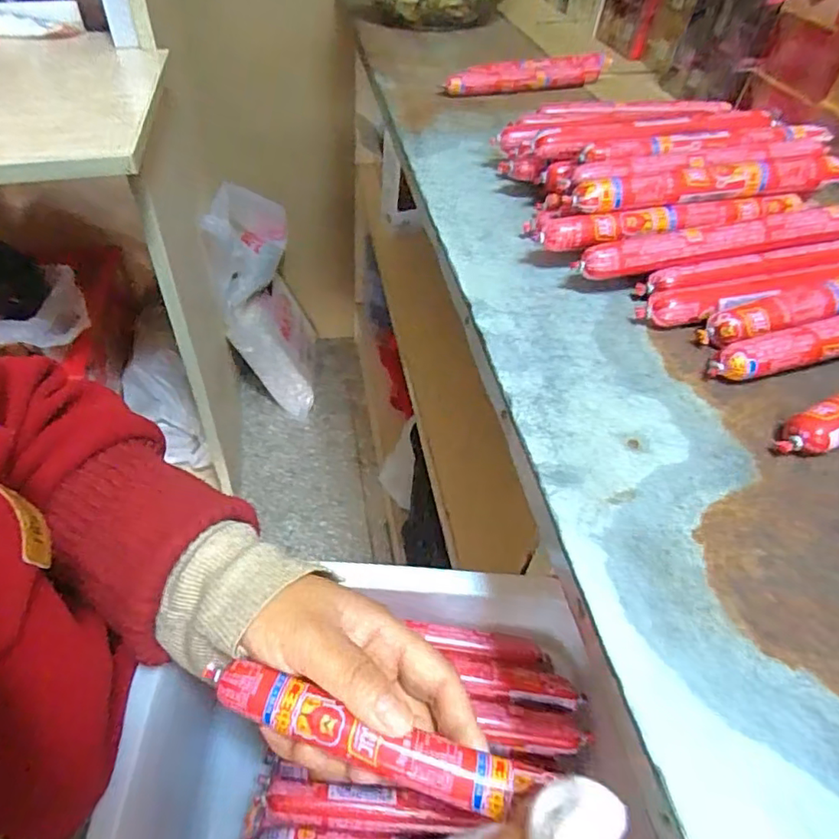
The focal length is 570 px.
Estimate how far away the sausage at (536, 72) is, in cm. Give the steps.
Endpoints: (444, 84), (605, 68)
Real size ~ 16.1 cm
Size in pixels = sqrt((605 - 444)**2 + (84 - 68)**2) = 162 px
Depth = focal length * real size / size in pixels = 570 * 16.1 / 162 = 56.6 cm
